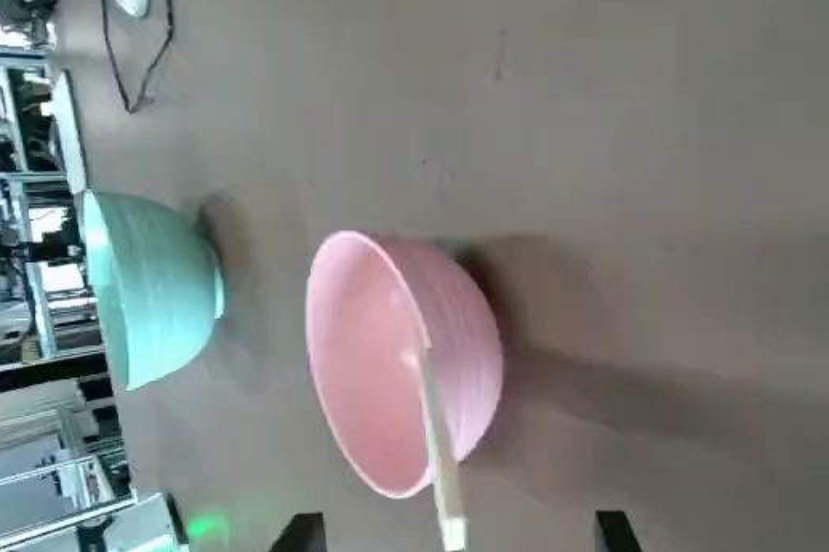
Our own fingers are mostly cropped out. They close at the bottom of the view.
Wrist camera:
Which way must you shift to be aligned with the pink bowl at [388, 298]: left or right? left
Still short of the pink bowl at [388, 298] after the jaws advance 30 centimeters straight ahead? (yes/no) no
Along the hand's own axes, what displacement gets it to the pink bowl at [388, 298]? left by 4.8 centimeters; up by 4.2 centimeters; forward by 16.6 centimeters
